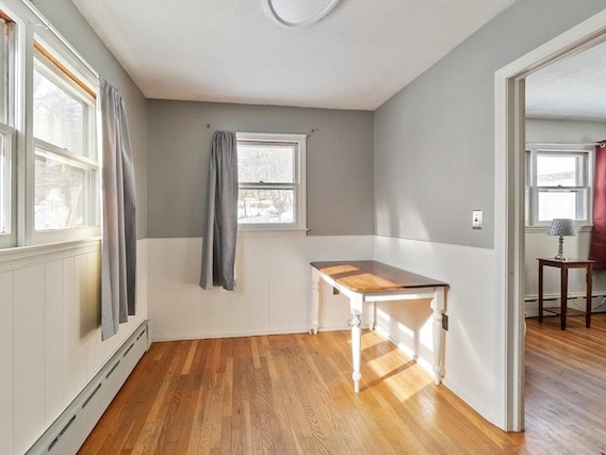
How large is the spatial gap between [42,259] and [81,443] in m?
1.00

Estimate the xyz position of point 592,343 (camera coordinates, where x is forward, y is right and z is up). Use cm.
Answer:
(302, 270, -108)

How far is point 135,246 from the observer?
222 cm

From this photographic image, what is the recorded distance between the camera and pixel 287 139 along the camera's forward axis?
3194 mm

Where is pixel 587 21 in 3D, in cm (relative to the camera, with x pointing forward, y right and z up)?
(134, 118, 85)

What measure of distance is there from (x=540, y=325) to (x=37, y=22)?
4.75 m

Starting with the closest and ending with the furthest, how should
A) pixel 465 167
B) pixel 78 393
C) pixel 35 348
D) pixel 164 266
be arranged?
1. pixel 35 348
2. pixel 78 393
3. pixel 465 167
4. pixel 164 266

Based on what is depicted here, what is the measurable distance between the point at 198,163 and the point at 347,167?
1.53 meters

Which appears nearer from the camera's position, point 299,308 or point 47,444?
point 47,444

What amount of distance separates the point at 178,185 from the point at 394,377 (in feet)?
8.22

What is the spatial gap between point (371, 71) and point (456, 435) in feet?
8.16

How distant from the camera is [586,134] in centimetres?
396

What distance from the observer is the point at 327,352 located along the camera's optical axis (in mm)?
2793

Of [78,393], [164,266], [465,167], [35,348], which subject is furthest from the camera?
[164,266]

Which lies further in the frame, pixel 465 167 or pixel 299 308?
pixel 299 308

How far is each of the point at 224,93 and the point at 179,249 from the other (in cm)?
153

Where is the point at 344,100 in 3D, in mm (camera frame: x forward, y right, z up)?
(3084, 401, 1238)

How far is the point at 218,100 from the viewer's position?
119 inches

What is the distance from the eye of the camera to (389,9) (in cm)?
173

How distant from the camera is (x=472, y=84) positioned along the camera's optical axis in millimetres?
2005

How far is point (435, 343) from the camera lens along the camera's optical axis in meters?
2.28

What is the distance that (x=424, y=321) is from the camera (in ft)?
8.38

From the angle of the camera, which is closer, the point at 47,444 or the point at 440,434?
the point at 47,444
